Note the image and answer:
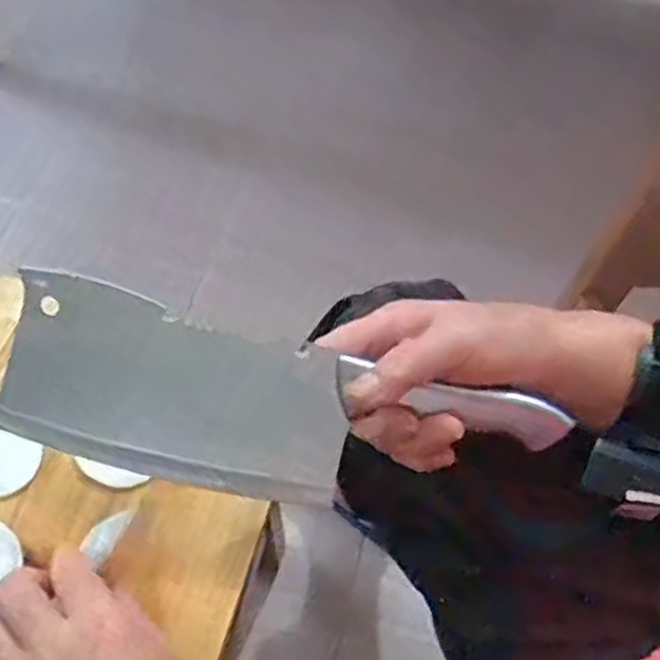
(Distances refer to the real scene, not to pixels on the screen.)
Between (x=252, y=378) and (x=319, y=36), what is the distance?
1.413 m

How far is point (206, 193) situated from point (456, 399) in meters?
0.952

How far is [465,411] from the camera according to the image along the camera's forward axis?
42.1 centimetres

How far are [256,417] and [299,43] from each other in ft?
4.718

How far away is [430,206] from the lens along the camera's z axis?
4.437 ft

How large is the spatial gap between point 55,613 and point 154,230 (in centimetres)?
96.3

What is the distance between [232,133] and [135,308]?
3.213 ft

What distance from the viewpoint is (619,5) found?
1.576 meters

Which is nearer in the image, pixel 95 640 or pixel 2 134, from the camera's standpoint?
pixel 95 640

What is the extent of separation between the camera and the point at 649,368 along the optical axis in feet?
1.342

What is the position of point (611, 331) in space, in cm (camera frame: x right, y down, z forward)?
(14.7, 0.2, 42.0)

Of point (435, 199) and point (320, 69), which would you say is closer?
point (435, 199)

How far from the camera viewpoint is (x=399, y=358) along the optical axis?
40.0 centimetres

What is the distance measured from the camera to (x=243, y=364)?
0.419m

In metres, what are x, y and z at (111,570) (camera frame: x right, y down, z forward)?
(-0.129, 0.142, 0.442)

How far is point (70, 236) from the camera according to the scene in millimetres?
1223

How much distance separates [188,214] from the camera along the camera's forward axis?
1.280m

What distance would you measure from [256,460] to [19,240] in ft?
2.939

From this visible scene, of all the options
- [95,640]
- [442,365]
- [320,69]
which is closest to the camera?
[95,640]

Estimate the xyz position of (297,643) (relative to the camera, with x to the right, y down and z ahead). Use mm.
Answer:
(-37, 345, 828)

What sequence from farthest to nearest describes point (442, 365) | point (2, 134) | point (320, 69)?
point (320, 69) > point (2, 134) > point (442, 365)

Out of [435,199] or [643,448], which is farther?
[435,199]

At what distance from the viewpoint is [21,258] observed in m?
1.187
